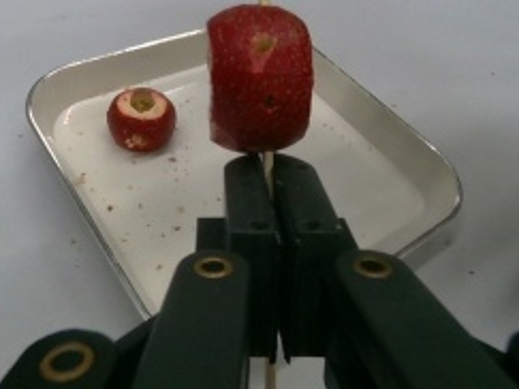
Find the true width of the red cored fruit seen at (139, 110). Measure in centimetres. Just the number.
2.8

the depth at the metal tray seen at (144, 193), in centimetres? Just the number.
18.9

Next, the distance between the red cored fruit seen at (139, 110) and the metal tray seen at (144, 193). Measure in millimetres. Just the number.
37

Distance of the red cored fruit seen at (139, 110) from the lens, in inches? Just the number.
7.9

